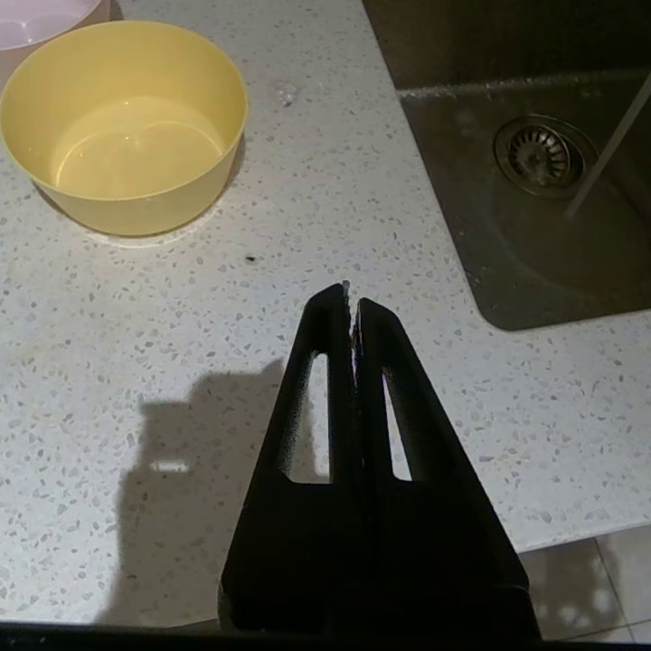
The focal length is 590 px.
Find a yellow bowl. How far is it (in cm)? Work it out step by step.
Position in the image: (126, 127)
Edge pixels: (52, 41), (213, 202)
Apparent span = √((213 − 52)² + (202 − 41)²) = 228 px
Actual span ≈ 12.1 cm
Depth = focal length × actual span ÷ apparent span = 590 × 12.1 ÷ 228 = 31.3 cm
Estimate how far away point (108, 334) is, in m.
0.285
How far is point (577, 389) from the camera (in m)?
0.286
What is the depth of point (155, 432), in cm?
26.5
